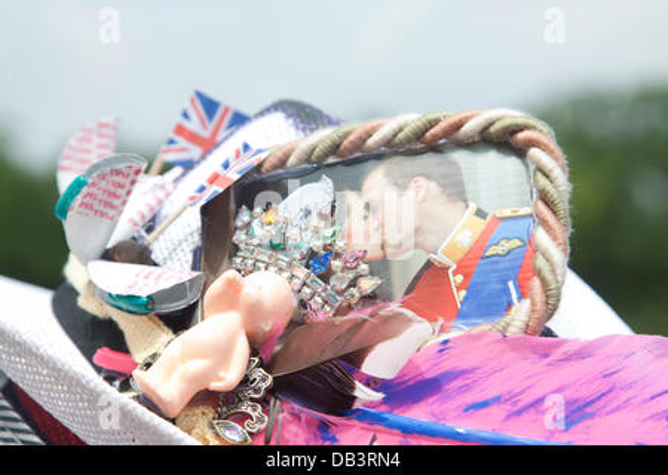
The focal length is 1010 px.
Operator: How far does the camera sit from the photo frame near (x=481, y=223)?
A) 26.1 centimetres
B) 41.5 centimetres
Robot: B
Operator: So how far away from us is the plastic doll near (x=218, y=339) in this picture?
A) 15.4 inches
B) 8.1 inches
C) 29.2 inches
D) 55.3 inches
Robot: A
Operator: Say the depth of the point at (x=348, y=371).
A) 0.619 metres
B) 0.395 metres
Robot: B
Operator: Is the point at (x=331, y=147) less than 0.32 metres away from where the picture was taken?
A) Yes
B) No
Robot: B
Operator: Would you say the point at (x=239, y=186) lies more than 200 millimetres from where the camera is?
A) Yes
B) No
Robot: A
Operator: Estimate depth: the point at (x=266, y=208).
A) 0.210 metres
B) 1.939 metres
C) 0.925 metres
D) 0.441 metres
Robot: D
